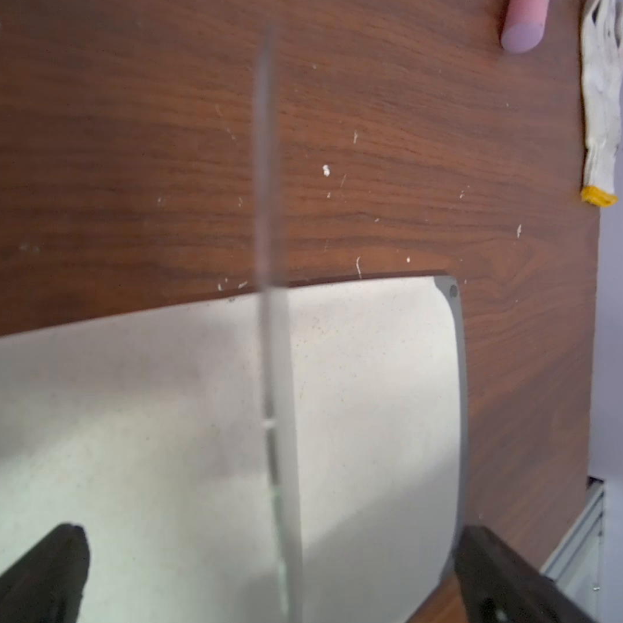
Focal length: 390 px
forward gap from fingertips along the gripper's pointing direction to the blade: 95 millimeters
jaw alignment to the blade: 1 millimeter right; 20 millimeters up
